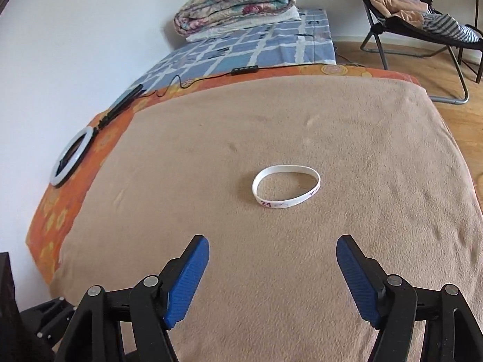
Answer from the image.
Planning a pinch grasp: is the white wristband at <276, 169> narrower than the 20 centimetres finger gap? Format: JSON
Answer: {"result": true}
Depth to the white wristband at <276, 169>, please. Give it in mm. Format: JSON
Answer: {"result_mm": 255}
